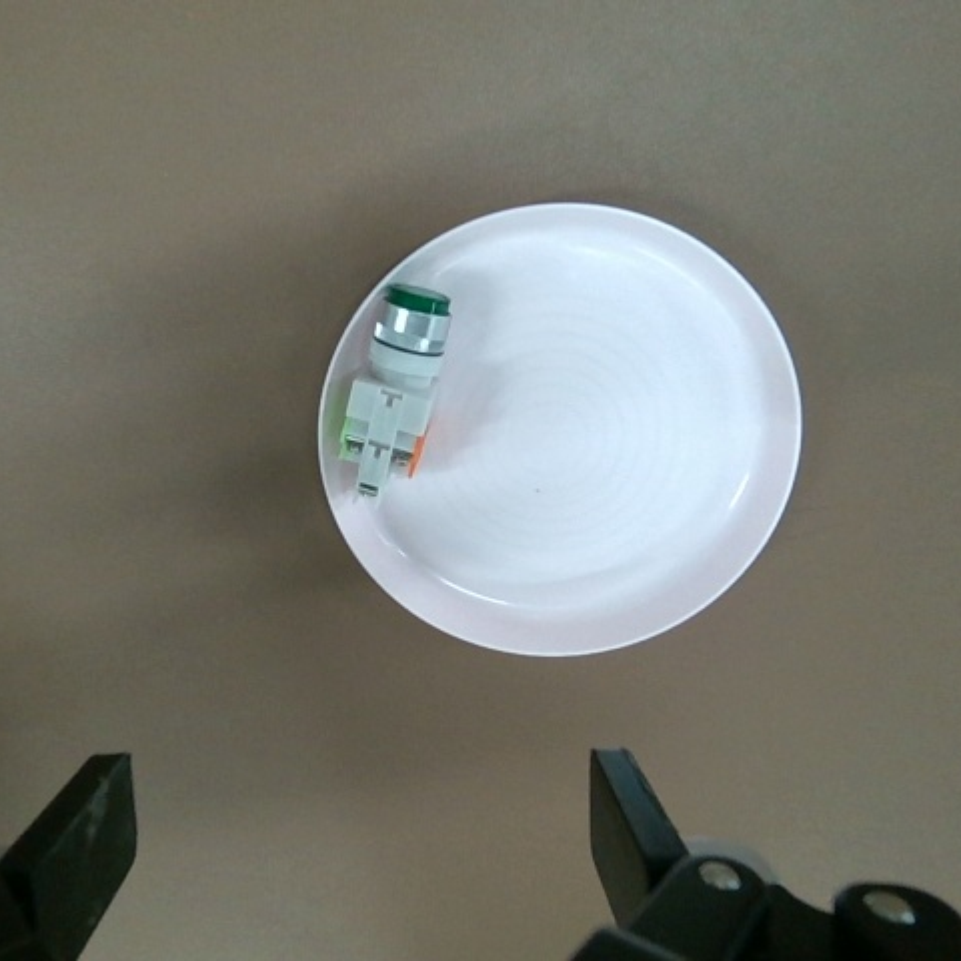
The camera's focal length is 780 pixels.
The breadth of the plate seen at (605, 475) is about 18.3 centimeters.
